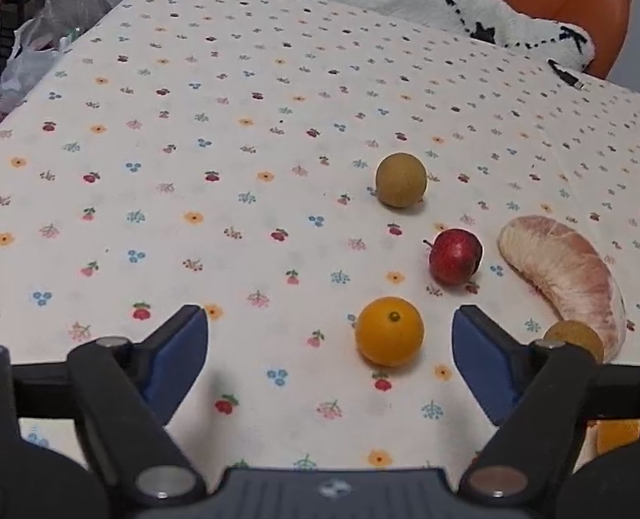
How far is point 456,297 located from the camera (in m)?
0.24

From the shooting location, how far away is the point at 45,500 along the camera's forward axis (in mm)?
56

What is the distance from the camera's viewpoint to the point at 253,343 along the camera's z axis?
0.20 meters

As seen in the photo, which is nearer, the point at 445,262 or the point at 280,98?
the point at 445,262

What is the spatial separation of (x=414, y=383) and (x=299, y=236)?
82 millimetres

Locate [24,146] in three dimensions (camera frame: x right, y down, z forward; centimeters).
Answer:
(-14.0, -4.9, 23.9)

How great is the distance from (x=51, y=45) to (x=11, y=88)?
0.20 m

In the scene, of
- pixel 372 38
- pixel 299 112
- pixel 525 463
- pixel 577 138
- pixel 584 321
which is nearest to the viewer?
pixel 525 463

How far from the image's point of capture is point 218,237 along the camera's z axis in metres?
0.23

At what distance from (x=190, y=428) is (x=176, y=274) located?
0.07m

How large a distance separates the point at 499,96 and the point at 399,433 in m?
0.31

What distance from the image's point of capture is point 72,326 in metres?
0.18

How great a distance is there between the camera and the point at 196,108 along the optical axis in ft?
0.97

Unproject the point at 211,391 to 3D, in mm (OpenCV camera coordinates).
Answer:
(-35, 44, 181)

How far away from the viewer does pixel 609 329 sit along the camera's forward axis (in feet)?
0.74

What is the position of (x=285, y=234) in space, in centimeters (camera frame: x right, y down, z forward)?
(-1.5, -1.1, 24.3)

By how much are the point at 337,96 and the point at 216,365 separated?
213 mm

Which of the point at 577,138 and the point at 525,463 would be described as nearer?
the point at 525,463

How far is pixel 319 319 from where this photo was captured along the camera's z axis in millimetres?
213

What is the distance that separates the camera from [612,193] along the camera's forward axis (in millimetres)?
341

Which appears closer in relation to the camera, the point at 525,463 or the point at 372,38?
the point at 525,463

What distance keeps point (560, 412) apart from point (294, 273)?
157 millimetres

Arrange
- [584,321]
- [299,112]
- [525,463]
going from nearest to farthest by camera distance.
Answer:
[525,463]
[584,321]
[299,112]
